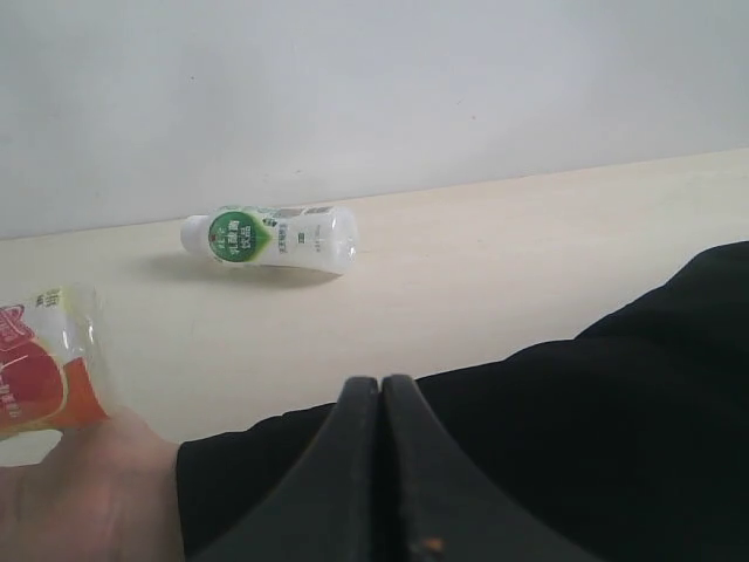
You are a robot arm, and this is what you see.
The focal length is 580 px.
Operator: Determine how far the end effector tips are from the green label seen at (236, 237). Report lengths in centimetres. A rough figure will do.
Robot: 42
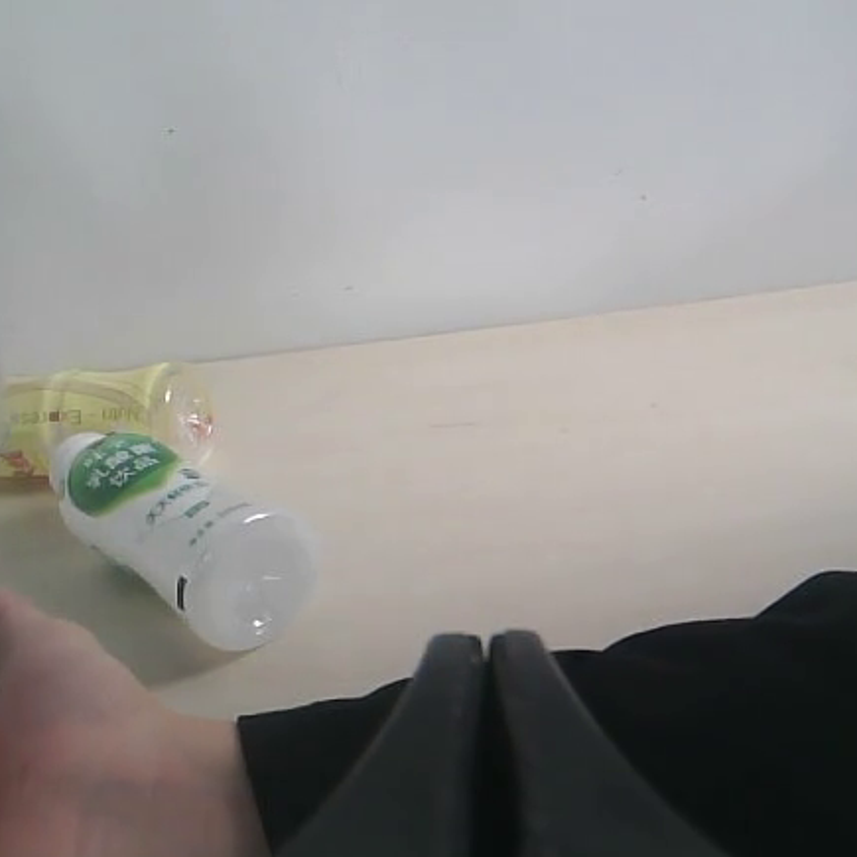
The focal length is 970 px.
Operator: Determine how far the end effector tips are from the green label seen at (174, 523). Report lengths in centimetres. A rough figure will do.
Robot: 30
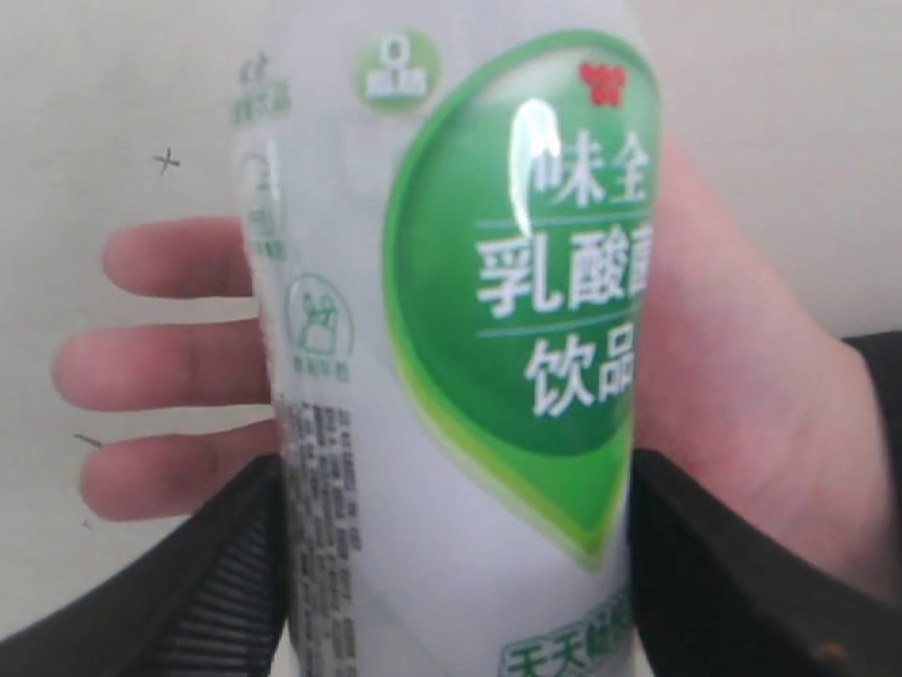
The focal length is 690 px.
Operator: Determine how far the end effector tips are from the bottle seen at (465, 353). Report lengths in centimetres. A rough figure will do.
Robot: 5
